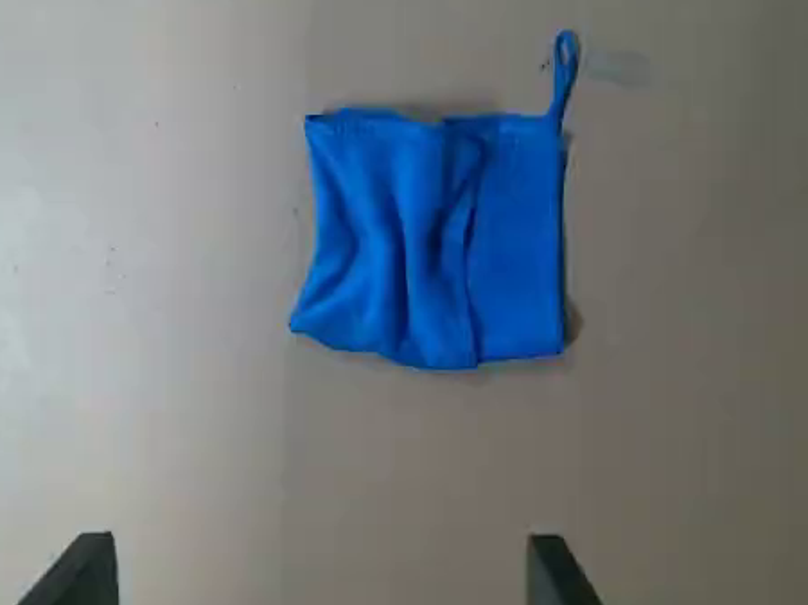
Please state the horizontal and vertical adjustment that aligns the gripper's axis with the blue cloth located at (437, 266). [centimeters] Reply in plain English.
=> The alignment correction needed for the blue cloth in the gripper's own frame is 5.0 cm right and 4.3 cm up.
Would a 60 cm advance of the TCP along its approach vector fall short of the blue cloth? (Y/N)
=> N
